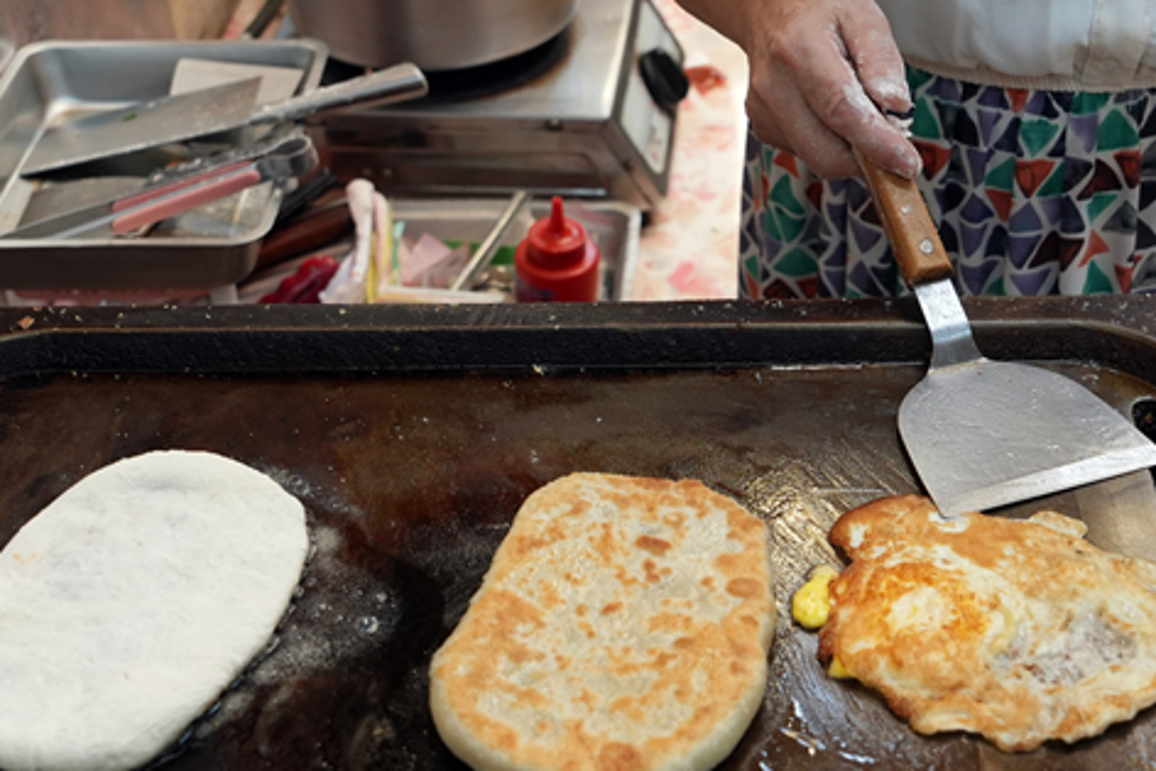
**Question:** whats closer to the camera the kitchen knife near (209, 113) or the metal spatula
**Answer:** The metal spatula

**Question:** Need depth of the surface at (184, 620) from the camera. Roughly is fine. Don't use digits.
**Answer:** Eighty-two centimetres

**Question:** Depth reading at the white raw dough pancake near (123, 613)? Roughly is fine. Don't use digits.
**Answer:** Eighty-three centimetres

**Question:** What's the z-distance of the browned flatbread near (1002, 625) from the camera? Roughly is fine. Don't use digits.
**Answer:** Eighty-one centimetres

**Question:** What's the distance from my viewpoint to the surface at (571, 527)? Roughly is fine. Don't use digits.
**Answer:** Eighty-six centimetres

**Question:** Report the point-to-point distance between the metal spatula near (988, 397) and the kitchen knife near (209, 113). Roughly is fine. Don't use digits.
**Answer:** Sixty-three centimetres

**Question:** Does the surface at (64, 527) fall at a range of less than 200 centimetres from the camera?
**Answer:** Yep

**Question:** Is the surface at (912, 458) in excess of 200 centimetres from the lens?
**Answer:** Nope

